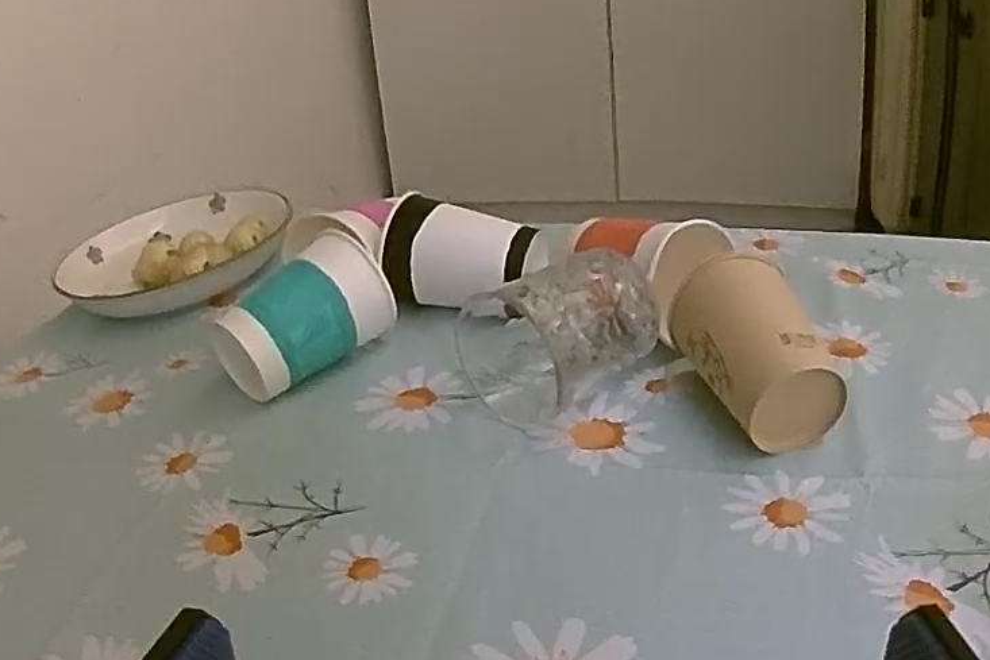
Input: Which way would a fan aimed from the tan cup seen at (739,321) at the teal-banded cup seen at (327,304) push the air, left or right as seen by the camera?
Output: left
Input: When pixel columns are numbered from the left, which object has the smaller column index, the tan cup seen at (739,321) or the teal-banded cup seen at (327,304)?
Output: the teal-banded cup
